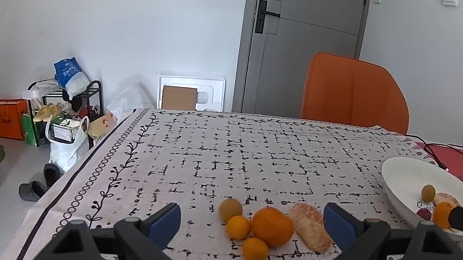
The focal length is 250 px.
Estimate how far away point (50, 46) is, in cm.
137.2
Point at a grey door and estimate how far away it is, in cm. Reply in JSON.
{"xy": [310, 15], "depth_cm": 155.3}
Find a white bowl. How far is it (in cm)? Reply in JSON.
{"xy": [405, 174], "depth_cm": 37.4}
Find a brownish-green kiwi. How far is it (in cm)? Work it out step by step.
Position in the image: (231, 210)
Endpoints: (219, 215), (240, 203)
Size in pixels = sqrt((240 - 219)^2 + (215 - 203)^2) = 24 px
Real size: about 2.6 cm
Distance = focal length * real size / size in pixels = 250 * 2.6 / 24 = 27.1 cm
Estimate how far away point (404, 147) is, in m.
0.528
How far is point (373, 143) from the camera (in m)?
0.515
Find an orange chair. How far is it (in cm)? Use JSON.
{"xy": [354, 93], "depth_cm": 87.1}
